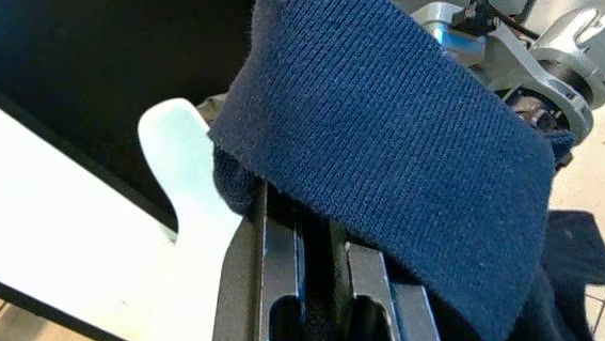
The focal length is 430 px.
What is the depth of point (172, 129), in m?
0.977
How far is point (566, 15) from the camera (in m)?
0.320
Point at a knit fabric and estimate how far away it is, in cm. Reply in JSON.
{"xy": [348, 110], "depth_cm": 7.2}
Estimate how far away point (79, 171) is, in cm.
106.7
